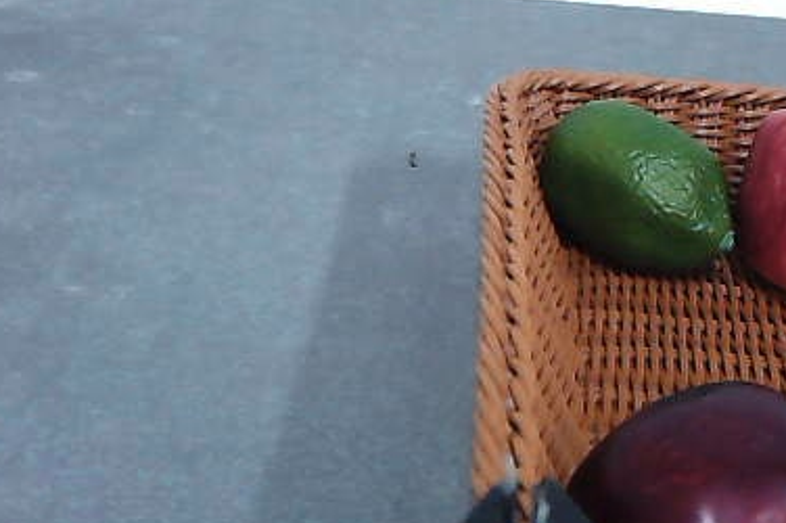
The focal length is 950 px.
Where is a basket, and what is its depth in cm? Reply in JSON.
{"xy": [582, 342], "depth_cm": 33.5}
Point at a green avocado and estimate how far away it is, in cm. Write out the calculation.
Position in the image: (634, 189)
Edges: (546, 145), (733, 239)
Span in the image = √((733 - 546)² + (239 - 145)²) = 209 px
Actual span ≈ 8.1 cm
Depth = focal length × actual span / span in the image = 950 × 8.1 / 209 = 36.8 cm
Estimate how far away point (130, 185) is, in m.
0.42
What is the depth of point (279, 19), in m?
0.62
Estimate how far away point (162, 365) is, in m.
0.32
